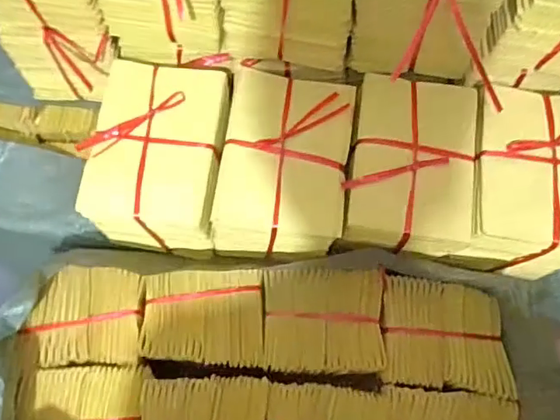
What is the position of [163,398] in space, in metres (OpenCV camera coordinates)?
(-0.127, 0.206, 0.572)

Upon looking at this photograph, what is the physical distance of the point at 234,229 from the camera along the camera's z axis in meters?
0.511

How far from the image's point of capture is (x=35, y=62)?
1.894 feet

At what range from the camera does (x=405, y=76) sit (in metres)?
0.533

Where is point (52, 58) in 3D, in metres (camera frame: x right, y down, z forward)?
(-0.251, -0.167, 0.573)

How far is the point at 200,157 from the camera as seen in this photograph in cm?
50.9

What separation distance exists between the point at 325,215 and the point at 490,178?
167 mm

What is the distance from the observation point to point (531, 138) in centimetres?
51.9

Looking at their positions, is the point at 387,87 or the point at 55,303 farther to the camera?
the point at 55,303

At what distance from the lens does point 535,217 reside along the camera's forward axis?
1.638 ft

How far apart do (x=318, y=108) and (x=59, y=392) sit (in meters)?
0.406

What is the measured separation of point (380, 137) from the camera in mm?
518

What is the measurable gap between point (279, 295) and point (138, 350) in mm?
169

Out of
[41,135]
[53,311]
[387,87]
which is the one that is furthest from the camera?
[41,135]

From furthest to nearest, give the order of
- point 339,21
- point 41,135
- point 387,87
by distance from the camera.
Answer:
point 41,135 → point 387,87 → point 339,21

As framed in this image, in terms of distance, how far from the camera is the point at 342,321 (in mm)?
592

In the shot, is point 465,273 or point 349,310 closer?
point 465,273

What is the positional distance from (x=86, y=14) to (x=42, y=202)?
23.8cm

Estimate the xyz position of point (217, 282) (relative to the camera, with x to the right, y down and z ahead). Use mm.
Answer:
(-72, 84, 609)

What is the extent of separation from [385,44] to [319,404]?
0.384 m

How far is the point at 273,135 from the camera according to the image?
0.507 metres

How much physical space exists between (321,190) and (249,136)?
0.088 m

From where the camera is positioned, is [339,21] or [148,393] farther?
[148,393]
